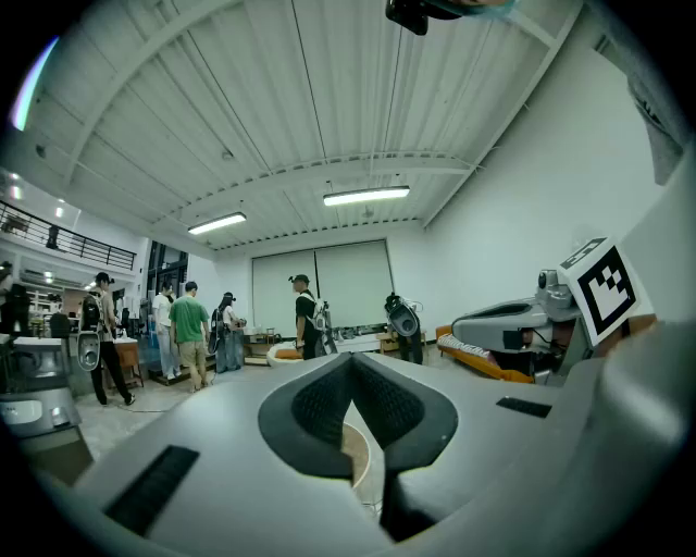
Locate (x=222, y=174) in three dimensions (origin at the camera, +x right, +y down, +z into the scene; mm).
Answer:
(-1720, -1380, 1671)

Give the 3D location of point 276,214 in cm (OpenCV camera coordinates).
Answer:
(-142.4, -120.6, 294.1)

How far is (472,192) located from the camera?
2.093 meters

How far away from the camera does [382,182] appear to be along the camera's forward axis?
240.3cm

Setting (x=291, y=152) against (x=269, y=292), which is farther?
(x=269, y=292)

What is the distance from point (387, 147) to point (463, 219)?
1821mm

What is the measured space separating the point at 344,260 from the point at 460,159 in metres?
3.106

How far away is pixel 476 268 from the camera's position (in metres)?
2.386

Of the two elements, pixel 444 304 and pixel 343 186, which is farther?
pixel 444 304

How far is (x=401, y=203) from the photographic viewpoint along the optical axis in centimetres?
309.6

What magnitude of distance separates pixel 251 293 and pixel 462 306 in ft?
16.467

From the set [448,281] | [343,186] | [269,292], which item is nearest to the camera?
[343,186]

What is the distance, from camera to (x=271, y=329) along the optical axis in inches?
140.64

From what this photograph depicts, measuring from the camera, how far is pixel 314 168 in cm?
192.0

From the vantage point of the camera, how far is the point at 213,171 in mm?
1569

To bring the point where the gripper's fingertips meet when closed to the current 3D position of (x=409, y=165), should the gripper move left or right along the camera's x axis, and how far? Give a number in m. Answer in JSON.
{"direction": "right", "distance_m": 0.789}

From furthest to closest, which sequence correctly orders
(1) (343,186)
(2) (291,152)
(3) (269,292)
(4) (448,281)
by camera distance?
1. (3) (269,292)
2. (4) (448,281)
3. (1) (343,186)
4. (2) (291,152)

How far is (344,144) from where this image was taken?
1633 mm

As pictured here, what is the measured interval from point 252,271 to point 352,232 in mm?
2903

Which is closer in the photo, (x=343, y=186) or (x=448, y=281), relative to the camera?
(x=343, y=186)

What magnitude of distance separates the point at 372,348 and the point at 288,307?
88.74 inches

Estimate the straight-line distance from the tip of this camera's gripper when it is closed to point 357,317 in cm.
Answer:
378.9

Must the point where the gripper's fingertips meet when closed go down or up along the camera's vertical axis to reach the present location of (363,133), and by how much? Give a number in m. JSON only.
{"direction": "up", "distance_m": 1.679}

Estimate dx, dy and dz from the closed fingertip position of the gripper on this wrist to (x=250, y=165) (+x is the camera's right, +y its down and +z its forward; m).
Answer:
(-1.283, -1.481, 1.577)

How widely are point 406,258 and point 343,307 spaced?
74.78 inches

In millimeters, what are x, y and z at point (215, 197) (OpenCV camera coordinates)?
(-2076, -1228, 1979)

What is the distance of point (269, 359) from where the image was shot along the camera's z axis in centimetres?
280.9
